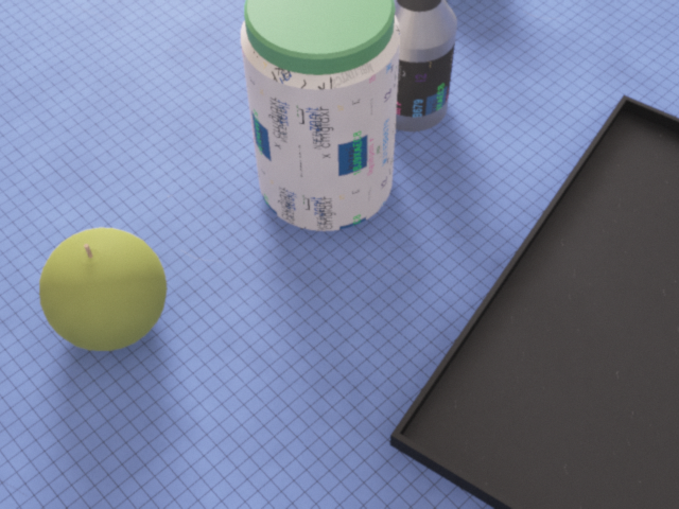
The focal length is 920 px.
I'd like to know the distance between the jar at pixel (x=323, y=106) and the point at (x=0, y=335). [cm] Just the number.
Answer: 24.1
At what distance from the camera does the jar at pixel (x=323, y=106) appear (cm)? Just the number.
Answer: 49.7
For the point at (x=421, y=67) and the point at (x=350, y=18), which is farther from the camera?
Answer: point at (x=421, y=67)
